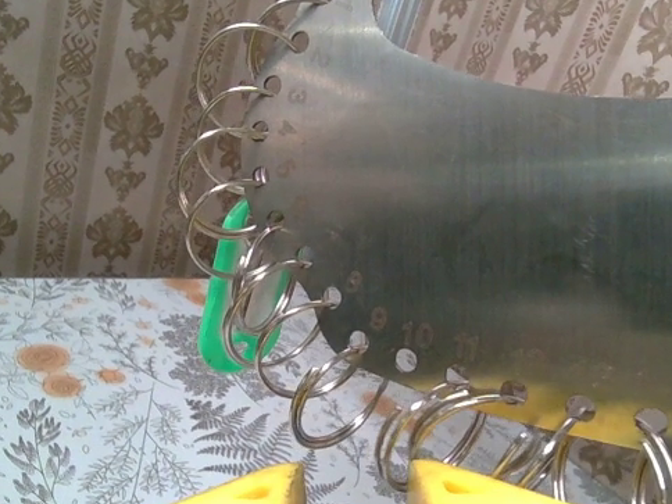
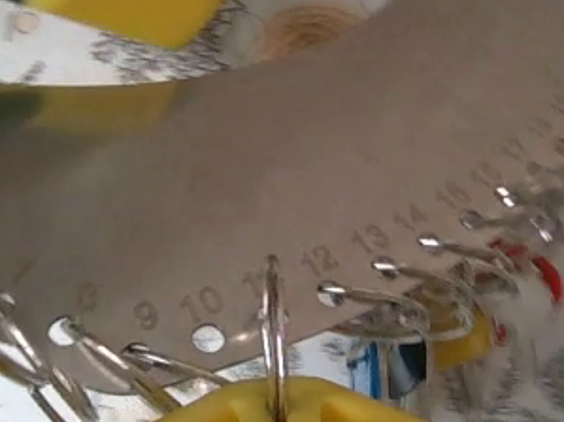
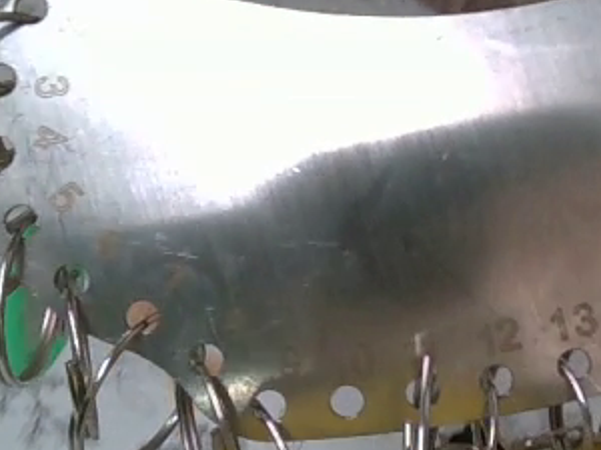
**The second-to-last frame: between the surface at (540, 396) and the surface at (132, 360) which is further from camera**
The surface at (540, 396).

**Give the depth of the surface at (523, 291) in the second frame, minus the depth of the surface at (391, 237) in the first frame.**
10.2 centimetres.

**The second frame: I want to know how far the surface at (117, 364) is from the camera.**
About 10.2 centimetres.

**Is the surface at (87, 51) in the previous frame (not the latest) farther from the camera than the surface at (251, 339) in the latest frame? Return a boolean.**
True

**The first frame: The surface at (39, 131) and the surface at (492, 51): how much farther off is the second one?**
About 9.6 centimetres.

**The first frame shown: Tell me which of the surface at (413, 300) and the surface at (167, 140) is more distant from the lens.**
The surface at (167, 140).

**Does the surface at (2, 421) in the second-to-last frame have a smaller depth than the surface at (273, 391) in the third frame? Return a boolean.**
False

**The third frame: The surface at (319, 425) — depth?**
About 10.2 centimetres.

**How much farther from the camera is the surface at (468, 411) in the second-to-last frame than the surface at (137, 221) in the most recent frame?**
8.7 centimetres.

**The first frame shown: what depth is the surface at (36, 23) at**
About 54.6 centimetres.

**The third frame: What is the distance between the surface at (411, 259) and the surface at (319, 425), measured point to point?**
About 2.5 centimetres.

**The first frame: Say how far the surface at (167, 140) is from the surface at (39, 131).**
About 14.0 centimetres.

